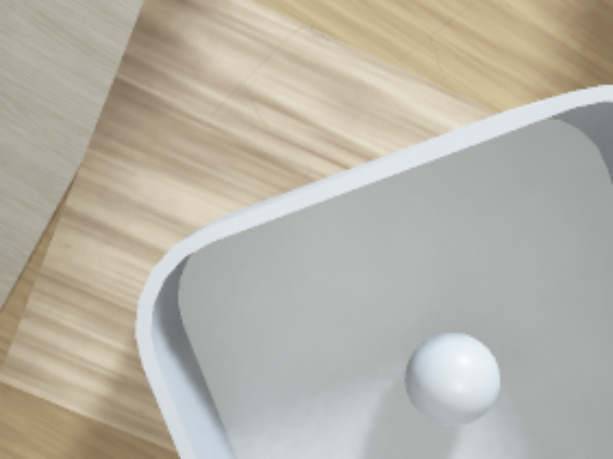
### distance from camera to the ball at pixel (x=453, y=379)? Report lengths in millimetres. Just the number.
324

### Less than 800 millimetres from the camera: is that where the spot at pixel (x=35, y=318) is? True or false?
True

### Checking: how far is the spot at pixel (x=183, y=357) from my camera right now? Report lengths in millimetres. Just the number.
333

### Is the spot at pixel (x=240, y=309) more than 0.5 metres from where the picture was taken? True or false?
False

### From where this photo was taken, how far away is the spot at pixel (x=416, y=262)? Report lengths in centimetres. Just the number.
36

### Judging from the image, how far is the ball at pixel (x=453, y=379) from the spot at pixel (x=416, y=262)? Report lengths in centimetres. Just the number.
6

